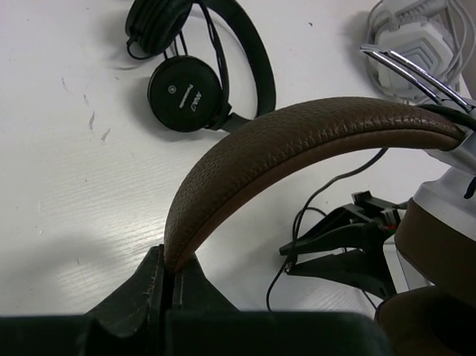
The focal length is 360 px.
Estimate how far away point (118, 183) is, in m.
0.32
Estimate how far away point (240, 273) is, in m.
0.35
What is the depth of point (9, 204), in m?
0.27
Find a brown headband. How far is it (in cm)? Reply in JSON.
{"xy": [295, 140], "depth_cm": 9.9}
